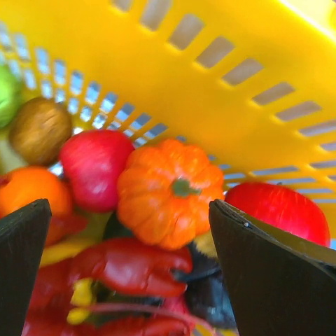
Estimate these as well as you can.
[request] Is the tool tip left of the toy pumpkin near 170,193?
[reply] yes
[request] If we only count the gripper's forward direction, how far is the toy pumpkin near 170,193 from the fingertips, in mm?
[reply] around 26 mm
